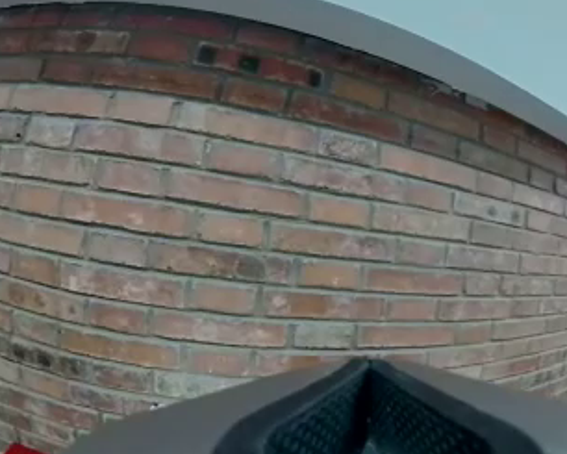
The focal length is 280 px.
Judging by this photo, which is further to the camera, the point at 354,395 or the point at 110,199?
the point at 110,199

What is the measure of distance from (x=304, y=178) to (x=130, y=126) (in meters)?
0.312

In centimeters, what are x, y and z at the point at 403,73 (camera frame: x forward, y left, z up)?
(48.0, -22.4, 31.4)

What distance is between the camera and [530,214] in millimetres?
520

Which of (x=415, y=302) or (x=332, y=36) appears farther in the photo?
(x=415, y=302)

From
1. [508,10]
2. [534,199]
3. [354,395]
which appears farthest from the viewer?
[534,199]

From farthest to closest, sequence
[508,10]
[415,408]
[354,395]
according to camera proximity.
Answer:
[508,10]
[354,395]
[415,408]

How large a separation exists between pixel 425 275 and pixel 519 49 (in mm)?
504

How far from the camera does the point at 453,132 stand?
1.623ft

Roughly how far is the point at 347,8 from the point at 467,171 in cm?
40.4

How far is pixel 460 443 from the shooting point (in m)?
0.052

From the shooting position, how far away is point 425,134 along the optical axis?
1.610ft

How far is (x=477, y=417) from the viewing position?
0.054 meters

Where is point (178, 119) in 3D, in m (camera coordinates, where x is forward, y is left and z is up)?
(0.465, 0.181, 0.177)

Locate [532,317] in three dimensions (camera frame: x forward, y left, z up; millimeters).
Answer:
(538, -652, -259)

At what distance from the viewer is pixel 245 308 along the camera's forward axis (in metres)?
0.487

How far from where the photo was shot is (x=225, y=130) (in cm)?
47.0

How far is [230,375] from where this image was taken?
0.492 metres

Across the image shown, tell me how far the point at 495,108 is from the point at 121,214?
2.628 feet

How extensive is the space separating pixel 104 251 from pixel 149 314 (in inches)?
5.06

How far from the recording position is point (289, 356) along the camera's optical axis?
19.56 inches

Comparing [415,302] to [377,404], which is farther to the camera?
[415,302]

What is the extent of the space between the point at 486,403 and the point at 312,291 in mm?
438
